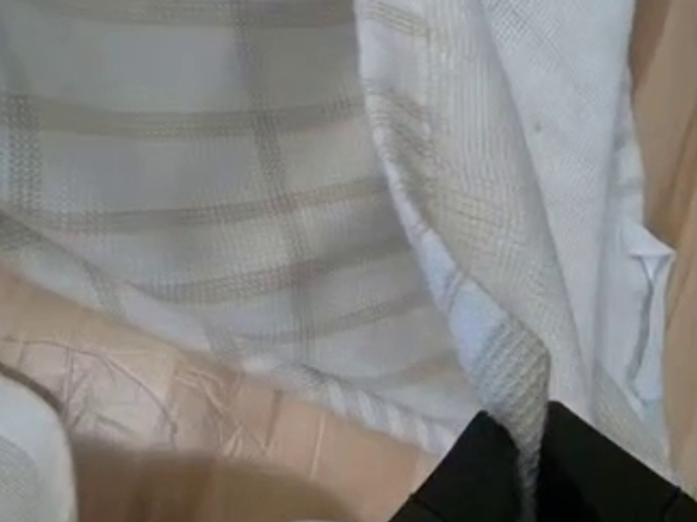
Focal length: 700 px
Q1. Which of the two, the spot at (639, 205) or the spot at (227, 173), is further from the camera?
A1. The spot at (639, 205)

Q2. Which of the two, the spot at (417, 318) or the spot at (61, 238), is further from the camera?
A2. The spot at (417, 318)

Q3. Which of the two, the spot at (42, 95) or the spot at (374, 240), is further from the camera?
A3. The spot at (374, 240)

